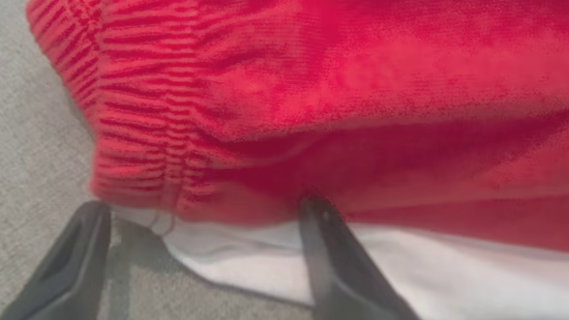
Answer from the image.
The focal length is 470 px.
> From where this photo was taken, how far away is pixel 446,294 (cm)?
Looks like 10.6 centimeters.
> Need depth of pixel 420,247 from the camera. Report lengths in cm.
Around 11.2 centimeters.
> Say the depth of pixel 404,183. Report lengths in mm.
That's 108 millimeters.
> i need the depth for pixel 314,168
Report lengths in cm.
It's about 10.4 centimeters away.
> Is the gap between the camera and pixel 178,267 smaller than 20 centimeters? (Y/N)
Y.
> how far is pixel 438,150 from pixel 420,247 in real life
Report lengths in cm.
About 2.3 centimeters apart.
